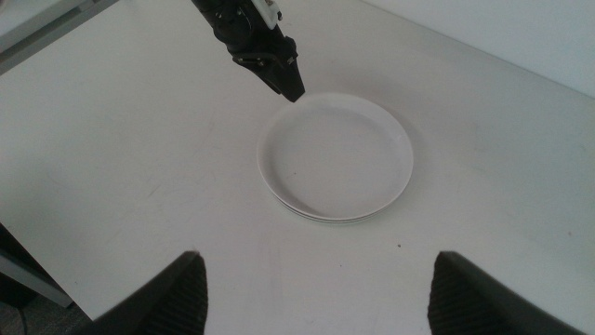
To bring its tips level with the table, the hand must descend 32.4 cm.
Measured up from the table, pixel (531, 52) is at 2.3 cm.
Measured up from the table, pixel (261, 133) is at 1.7 cm.
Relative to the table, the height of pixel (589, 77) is 2.1 cm.
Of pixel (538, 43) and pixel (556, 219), pixel (556, 219) is lower.
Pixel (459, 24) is 2.3 cm above the table.
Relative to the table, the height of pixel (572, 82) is 0.0 cm.
